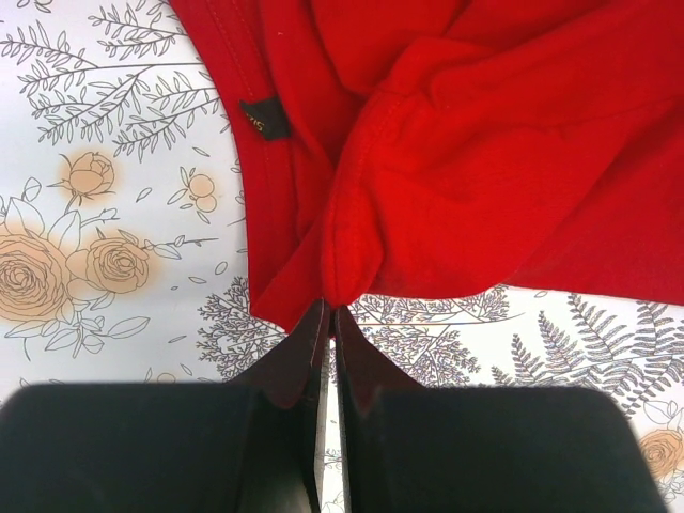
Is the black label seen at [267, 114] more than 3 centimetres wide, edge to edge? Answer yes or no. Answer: No
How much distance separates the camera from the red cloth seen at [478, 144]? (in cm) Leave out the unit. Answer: 16.2
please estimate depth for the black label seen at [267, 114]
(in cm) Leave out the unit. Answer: 16.3
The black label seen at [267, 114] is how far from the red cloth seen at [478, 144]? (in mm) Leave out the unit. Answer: 83
